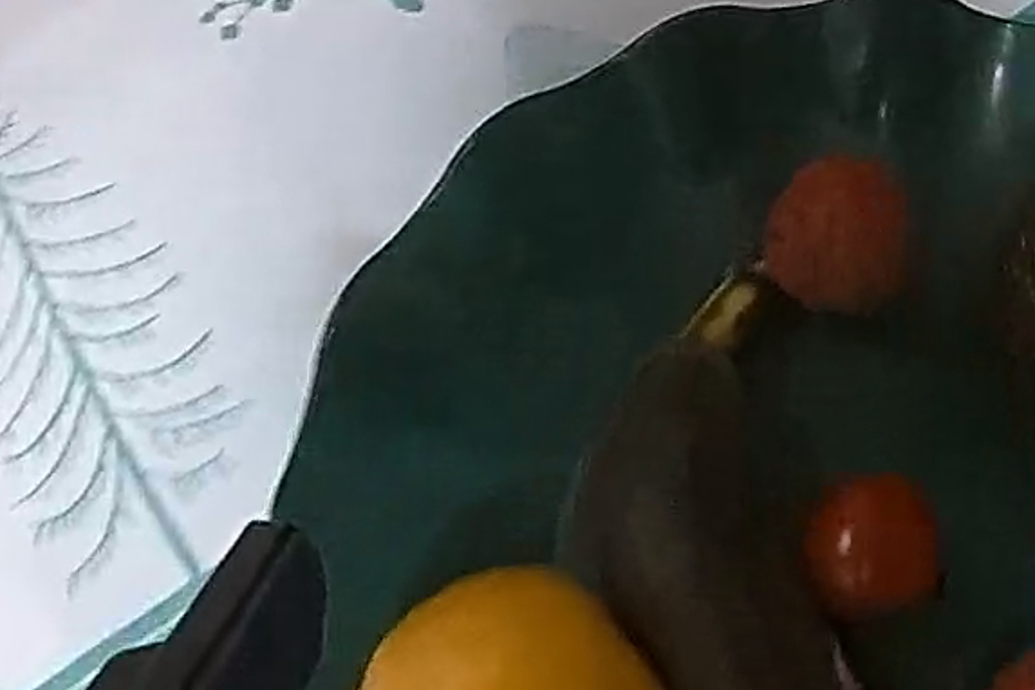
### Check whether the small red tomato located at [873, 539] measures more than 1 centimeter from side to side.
yep

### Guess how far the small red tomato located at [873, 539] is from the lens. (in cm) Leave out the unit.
18.4

